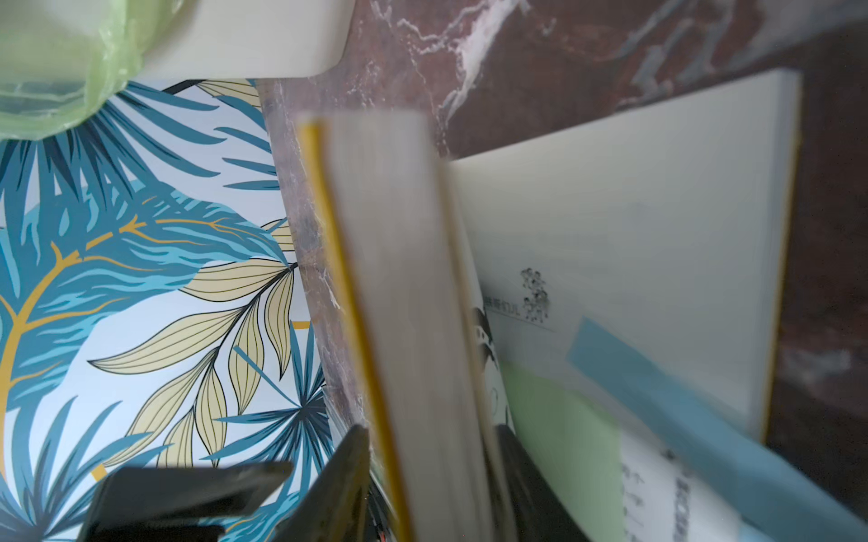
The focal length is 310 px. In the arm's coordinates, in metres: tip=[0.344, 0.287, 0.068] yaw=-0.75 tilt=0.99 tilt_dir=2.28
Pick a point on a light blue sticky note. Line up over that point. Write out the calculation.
Light blue sticky note: pixel (766, 490)
Spot straight below the gripper: (536, 376)
Gap right in the picture ≈ 0.061 m
Gap up in the picture ≈ 0.011 m, after correcting for the viewing angle (in raw pixels, the point is below the landing spot)
Picture right, in the arm's axes = (cos(yaw), sin(yaw)) = (cos(-0.75), sin(-0.75)) = (0.732, -0.682)
Picture up, in the arm's axes = (-sin(yaw), cos(yaw)) = (0.682, 0.732)
Move = gap right × picture right + gap up × picture up = 0.061 × (0.732, -0.682) + 0.011 × (0.682, 0.732) = (0.052, -0.034) m
New position = tip + move = (0.344, 0.287) + (0.052, -0.034) = (0.396, 0.253) m
Length of the move = √(0.052² + (-0.034)²) = 0.062 m
Lined up already (within 0.02 m)? 0.062 ≥ 0.02, so no
